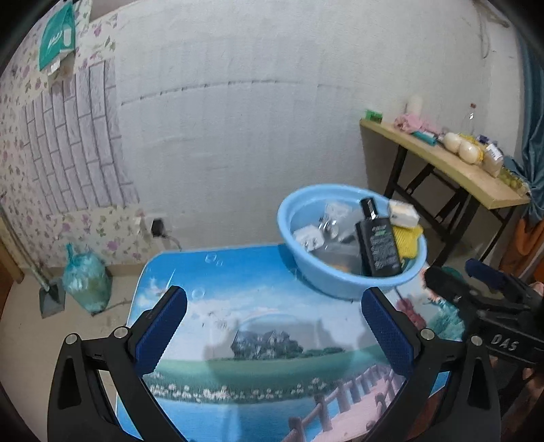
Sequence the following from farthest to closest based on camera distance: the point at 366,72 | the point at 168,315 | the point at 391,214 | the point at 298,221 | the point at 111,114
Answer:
1. the point at 366,72
2. the point at 111,114
3. the point at 298,221
4. the point at 391,214
5. the point at 168,315

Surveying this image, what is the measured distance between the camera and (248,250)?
398 millimetres

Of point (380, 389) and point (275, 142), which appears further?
point (275, 142)

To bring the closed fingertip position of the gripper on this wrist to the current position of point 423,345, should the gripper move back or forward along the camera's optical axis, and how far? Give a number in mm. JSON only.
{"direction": "back", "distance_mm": 76}

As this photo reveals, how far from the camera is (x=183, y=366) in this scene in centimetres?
21.3

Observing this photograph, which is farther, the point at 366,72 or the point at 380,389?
the point at 366,72

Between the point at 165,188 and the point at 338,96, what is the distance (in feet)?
2.404

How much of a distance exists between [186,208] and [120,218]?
1.091 feet

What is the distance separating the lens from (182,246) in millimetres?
910

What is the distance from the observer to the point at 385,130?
566 mm

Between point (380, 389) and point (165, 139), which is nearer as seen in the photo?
point (380, 389)

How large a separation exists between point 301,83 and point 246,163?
1.150 ft

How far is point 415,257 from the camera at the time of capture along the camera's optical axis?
268 millimetres

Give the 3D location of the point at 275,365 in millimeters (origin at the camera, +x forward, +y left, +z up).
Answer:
(227, -3, -178)

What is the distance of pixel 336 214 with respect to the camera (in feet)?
1.242

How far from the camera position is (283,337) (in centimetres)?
26.0

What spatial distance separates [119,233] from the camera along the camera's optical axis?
783 millimetres

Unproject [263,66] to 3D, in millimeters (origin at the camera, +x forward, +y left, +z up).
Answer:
(519, 30, 512)

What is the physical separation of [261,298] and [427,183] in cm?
109.8

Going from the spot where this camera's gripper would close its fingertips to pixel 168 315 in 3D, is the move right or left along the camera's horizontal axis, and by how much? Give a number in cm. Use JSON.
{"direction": "left", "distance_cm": 4.9}

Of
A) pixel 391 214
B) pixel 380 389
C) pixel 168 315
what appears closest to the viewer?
pixel 168 315

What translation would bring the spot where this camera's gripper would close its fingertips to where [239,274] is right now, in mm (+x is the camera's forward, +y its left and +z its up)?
(219, 58, -46)

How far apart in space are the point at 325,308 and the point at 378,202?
242 mm

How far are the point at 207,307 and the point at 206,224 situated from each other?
2.011ft

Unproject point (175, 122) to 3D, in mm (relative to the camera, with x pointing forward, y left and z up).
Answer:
(578, 324, 349)

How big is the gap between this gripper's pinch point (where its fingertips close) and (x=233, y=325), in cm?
18.6

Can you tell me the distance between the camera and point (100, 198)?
65.7 cm
